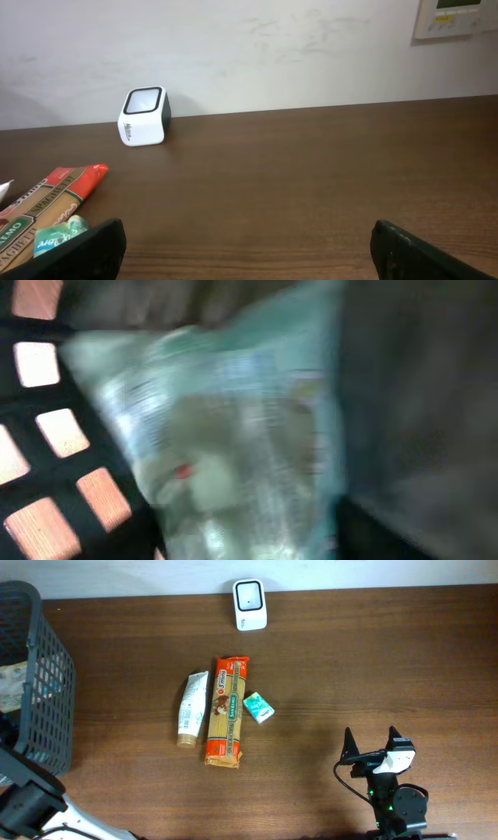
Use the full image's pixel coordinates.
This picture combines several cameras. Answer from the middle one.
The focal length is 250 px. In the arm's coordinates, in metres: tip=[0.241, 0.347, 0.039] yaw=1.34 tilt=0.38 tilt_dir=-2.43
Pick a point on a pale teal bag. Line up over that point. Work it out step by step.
Pale teal bag: pixel (233, 435)
Spot straight below the gripper: (247, 510)
Error right in the image ≈ -0.008 m
Error up in the image ≈ 0.027 m
Image right, in the arm's axes = (cos(yaw), sin(yaw)) = (cos(1.34), sin(1.34)) = (0.229, 0.973)
Image up, in the arm's axes = (-sin(yaw), cos(yaw)) = (-0.973, 0.229)
Move = error right × image right + error up × image up = -0.008 × (0.229, 0.973) + 0.027 × (-0.973, 0.229) = (-0.028, -0.002) m
Goal = tip + move = (0.241, 0.347) + (-0.028, -0.002) = (0.213, 0.345) m
Distance to move = √((-0.028)² + (-0.002)²) = 0.028 m
Lined up before the move (within 0.02 m)? 0.028 ≥ 0.02, so no
